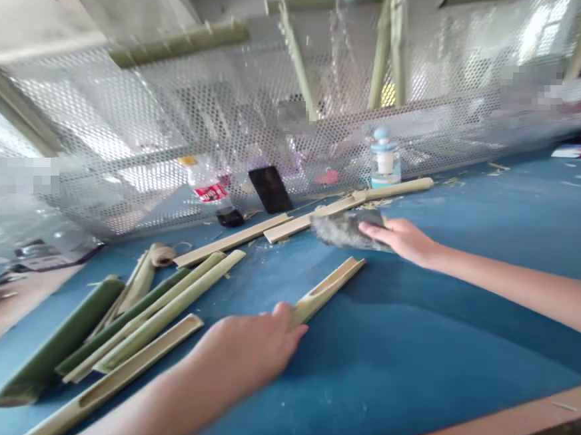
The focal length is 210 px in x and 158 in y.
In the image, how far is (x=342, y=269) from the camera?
0.325 meters

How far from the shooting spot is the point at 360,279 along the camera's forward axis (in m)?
0.314

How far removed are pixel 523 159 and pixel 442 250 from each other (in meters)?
0.617

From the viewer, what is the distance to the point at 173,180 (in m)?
0.582

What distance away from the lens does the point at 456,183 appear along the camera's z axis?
0.502 metres

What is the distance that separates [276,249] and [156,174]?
39.2 cm

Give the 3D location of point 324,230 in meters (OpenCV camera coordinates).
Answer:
(0.053, 0.026, 0.319)

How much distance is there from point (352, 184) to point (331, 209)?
0.616 feet

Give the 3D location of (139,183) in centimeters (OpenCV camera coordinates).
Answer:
(-36.9, -11.3, 57.8)

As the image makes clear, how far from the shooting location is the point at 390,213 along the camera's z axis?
1.501 ft

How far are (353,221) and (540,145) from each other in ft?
2.540

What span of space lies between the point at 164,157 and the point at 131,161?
0.075 m

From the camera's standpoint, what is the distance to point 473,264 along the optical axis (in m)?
0.227

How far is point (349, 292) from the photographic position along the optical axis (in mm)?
302

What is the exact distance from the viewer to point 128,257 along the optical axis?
59.1cm

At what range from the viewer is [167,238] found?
0.628 meters

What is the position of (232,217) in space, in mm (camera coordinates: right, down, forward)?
(-147, -2, 577)
